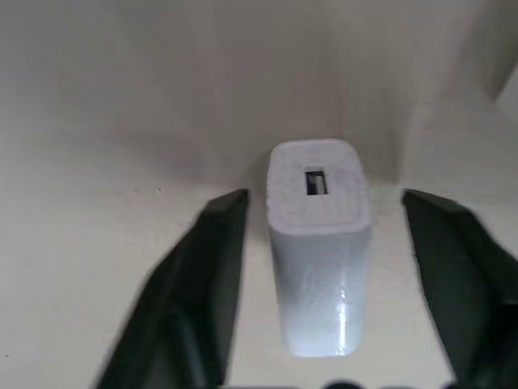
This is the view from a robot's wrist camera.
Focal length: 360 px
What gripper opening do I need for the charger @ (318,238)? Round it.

About 2 cm

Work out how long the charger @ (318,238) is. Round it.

About 6 cm

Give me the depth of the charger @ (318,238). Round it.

About 8 cm

